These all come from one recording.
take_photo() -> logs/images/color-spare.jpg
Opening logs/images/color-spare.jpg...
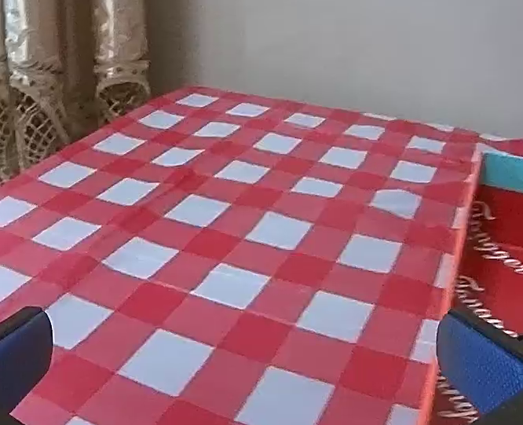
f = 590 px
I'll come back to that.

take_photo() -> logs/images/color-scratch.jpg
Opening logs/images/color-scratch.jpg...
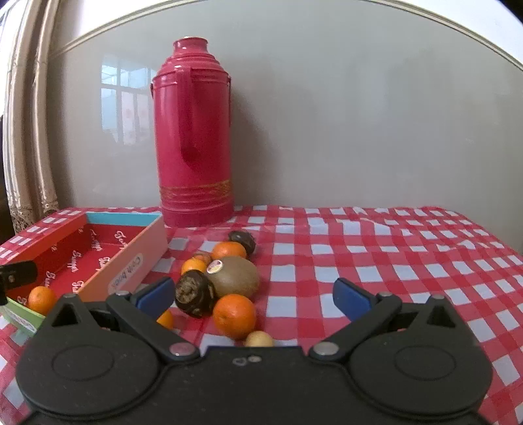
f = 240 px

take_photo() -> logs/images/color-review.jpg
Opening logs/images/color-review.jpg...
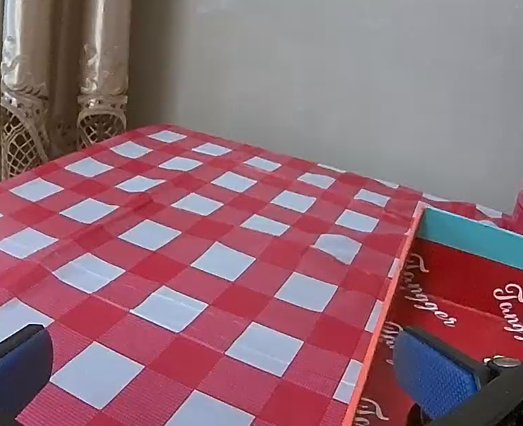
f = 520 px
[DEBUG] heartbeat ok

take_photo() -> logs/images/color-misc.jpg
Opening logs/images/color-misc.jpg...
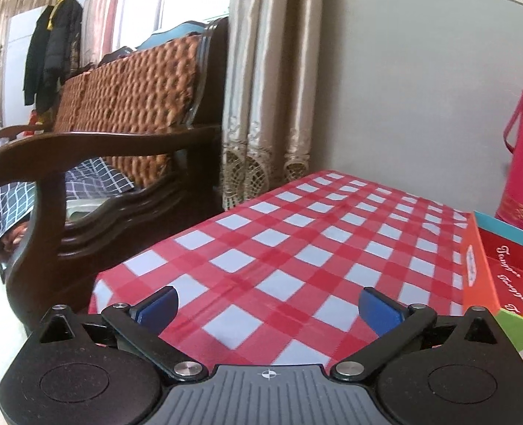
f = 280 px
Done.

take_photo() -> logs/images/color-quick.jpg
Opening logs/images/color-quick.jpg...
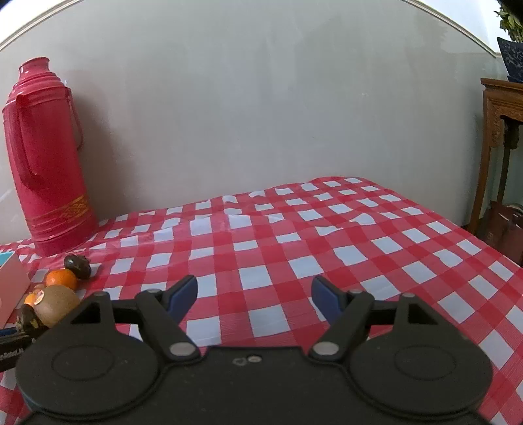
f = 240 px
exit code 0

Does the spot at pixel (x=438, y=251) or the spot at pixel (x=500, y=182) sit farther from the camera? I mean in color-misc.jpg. Probably the spot at pixel (x=500, y=182).
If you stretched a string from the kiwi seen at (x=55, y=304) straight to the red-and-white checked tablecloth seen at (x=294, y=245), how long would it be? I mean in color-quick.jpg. 28.0cm or so.
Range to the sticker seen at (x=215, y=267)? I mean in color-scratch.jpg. Its depth is about 24.4cm.
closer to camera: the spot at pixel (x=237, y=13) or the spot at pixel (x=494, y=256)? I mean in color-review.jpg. The nearer one is the spot at pixel (x=494, y=256).
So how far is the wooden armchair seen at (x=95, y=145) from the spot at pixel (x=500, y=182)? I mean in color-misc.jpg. Close to 82.5cm.
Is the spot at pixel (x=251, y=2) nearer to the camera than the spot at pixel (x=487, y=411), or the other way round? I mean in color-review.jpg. Going with the spot at pixel (x=487, y=411).
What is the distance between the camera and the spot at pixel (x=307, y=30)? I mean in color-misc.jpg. Estimated at 52.1cm.
